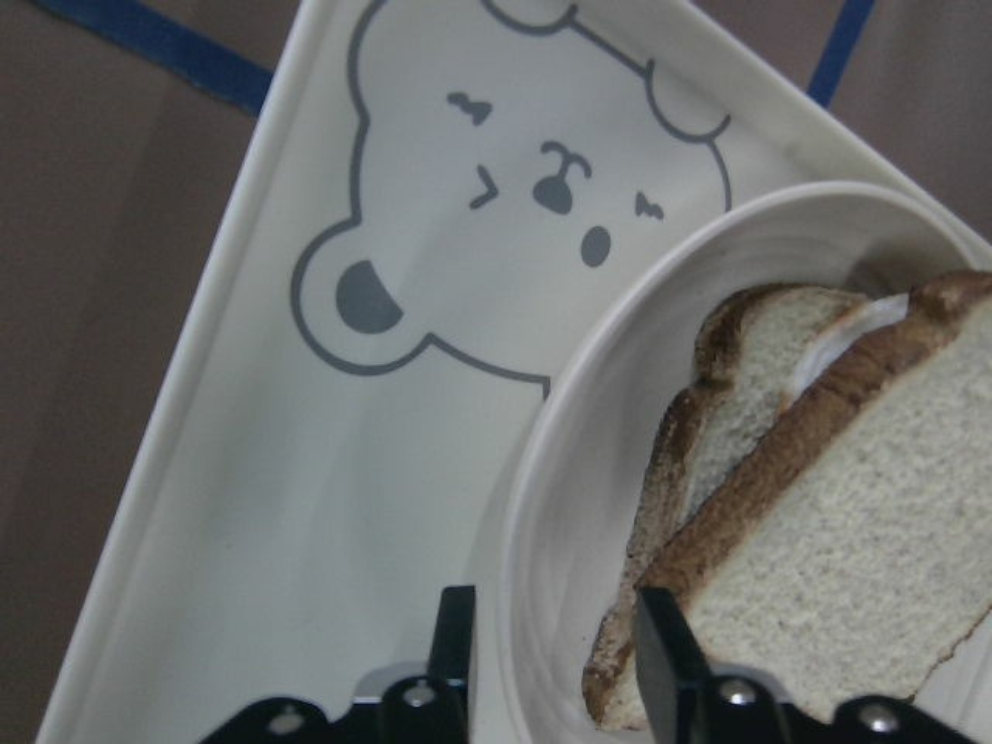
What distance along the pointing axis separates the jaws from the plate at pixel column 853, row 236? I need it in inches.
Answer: 1.4 inches.
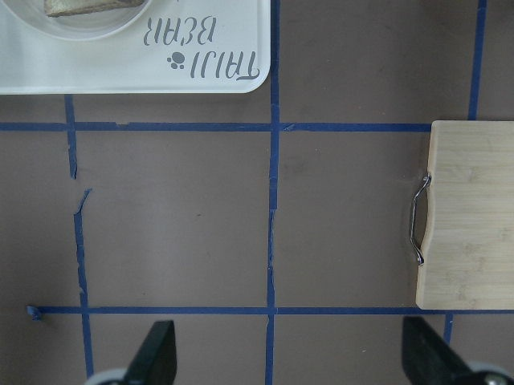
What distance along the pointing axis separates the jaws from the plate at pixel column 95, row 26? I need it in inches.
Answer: 11.2 inches.
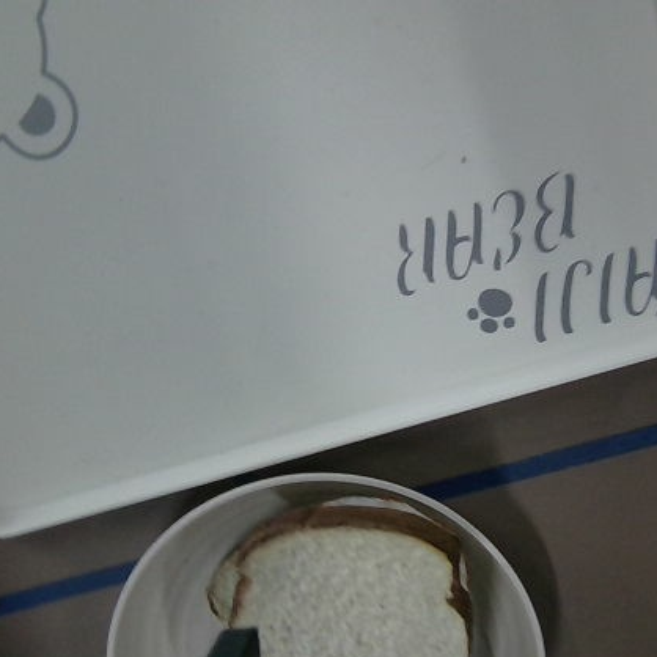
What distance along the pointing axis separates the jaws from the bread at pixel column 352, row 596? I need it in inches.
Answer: 5.4 inches.
